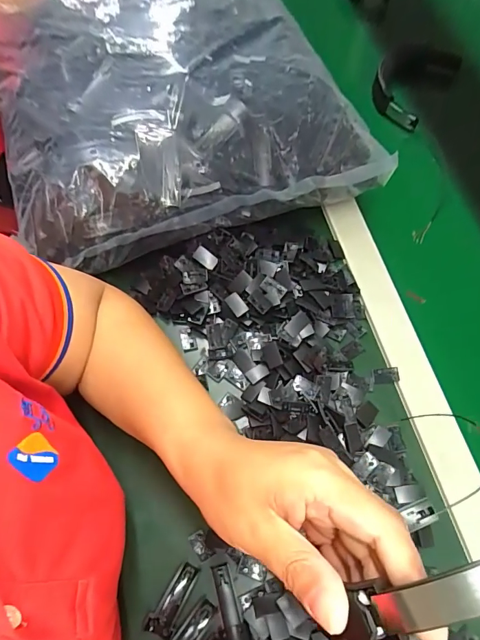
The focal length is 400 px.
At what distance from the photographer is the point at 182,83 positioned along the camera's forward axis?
0.391m

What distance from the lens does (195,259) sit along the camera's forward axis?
45.3 centimetres

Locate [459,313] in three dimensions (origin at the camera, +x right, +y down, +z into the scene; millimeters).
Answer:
(291, -3, 543)

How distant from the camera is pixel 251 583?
303mm

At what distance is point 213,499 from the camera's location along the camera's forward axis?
0.195 m

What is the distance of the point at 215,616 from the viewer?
29.0cm

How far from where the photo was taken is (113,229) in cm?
39.8

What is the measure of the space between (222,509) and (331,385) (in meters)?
0.222

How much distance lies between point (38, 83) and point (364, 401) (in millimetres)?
406

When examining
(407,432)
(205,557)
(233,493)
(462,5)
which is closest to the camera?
(233,493)

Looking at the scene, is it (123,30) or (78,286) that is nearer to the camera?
(78,286)

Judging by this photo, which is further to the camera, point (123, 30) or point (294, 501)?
point (123, 30)

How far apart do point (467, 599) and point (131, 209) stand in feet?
1.236

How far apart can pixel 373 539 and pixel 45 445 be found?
18.1 cm

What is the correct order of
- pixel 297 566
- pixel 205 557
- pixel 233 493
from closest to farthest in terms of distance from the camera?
pixel 297 566, pixel 233 493, pixel 205 557

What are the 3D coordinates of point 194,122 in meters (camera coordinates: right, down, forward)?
(-0.038, -0.165, 0.394)

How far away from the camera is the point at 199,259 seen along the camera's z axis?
0.452 m

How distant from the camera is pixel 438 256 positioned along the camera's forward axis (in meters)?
0.537

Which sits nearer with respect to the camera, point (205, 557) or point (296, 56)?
point (205, 557)

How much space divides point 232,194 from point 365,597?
0.363m

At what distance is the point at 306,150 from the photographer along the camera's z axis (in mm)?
430

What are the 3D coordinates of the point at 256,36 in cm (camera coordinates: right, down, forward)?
(1.6, -25.1, 43.1)
